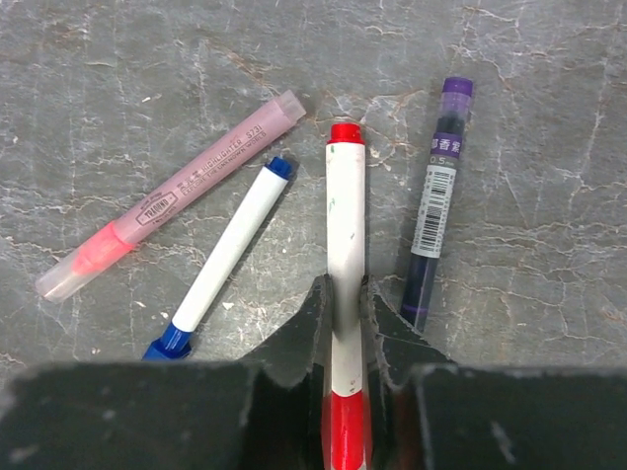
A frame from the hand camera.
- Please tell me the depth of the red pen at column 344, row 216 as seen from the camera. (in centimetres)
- about 13.8 centimeters
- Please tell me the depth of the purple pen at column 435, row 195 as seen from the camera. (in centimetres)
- about 13.9 centimeters
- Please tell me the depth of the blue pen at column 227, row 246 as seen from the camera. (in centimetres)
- about 15.4 centimeters
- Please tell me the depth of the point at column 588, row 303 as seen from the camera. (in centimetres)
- about 13.7 centimeters
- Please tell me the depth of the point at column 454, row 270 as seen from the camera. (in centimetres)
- about 14.6 centimeters
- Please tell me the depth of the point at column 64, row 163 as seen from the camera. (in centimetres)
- about 17.3 centimeters
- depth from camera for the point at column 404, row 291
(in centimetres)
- about 15.0 centimeters
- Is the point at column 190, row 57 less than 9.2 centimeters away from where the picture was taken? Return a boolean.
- false
